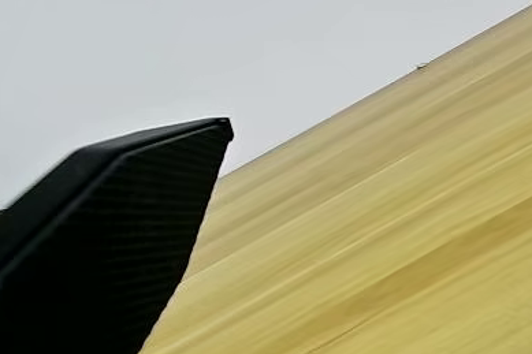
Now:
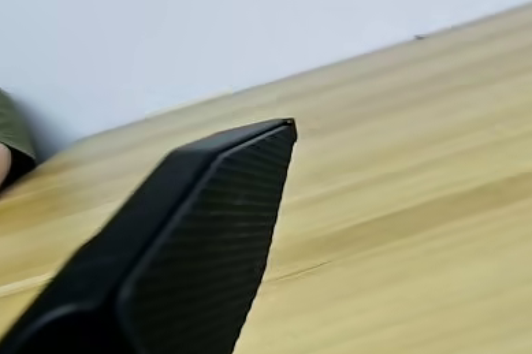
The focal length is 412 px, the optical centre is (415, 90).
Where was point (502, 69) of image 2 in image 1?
[502, 87]
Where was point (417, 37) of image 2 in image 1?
[419, 68]
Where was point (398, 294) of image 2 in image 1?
[425, 350]
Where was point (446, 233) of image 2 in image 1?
[464, 275]
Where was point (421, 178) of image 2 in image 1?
[436, 220]
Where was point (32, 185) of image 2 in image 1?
hidden
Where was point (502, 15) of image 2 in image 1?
[497, 28]
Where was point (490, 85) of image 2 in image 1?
[492, 107]
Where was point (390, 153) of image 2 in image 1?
[405, 198]
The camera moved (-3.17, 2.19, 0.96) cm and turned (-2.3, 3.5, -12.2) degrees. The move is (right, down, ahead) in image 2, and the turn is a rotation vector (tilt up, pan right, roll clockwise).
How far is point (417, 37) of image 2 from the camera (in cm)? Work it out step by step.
Match in image 1: (419, 68)
Lens distortion: small
Without the rotation = (419, 68) rotated by (2.3, -3.5, 12.2) degrees = (400, 50)
Disparity in x = 400 - 417 = -17 px
Pixels from centre = 400 - 415 = -15 px
Depth = (focal length * move right - pixels from centre * move ahead) / disparity = (412 * (-3.17) - (-15) * 0.96) / (-17) = (-1306.04 - (-14.4)) / (-17) = -1291.64 / (-17) = 76.0 cm
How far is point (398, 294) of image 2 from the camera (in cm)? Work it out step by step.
Match in image 1: (425, 350)
Lens distortion: small
Without the rotation = (425, 350) rotated by (2.3, -3.5, 12.2) degrees = (348, 322)
Disparity in x = 348 - 398 = -50 px
Pixels from centre = 348 - 415 = -67 px
Depth = (focal length * move right - pixels from centre * move ahead) / disparity = (412 * (-3.17) - (-67) * 0.96) / (-50) = (-1306.04 - (-64.32)) / (-50) = -1241.72 / (-50) = 24.8 cm
